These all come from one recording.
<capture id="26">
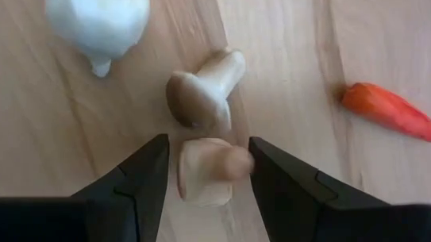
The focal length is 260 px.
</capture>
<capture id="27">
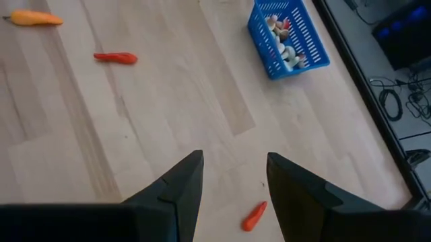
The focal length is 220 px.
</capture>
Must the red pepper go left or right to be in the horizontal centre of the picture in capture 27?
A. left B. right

B

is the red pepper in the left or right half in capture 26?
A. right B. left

A

